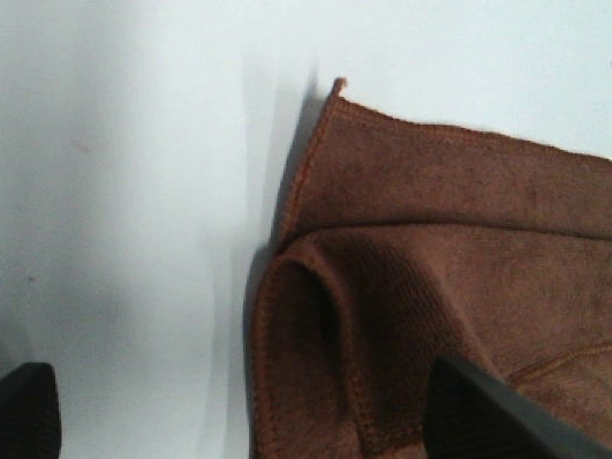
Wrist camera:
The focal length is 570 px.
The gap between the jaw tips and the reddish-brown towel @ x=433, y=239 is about 8.5 centimetres.
